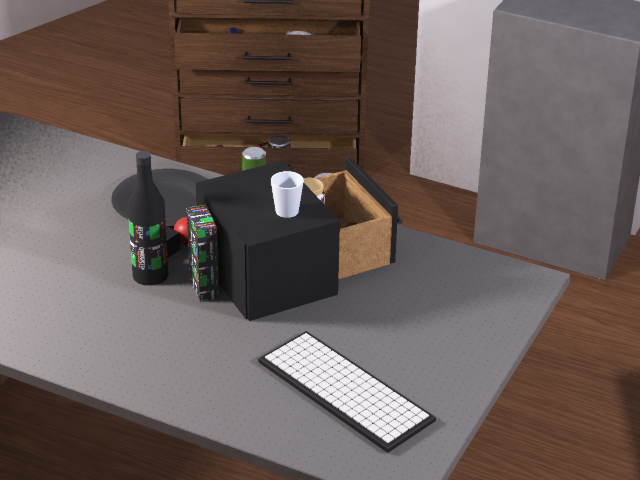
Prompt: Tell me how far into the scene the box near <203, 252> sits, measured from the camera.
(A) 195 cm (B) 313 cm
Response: B

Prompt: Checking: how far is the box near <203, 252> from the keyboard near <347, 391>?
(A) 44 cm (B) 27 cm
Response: A

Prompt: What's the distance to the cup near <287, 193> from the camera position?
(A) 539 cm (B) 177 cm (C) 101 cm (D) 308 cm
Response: D

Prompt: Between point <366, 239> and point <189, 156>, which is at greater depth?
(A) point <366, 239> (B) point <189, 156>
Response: B

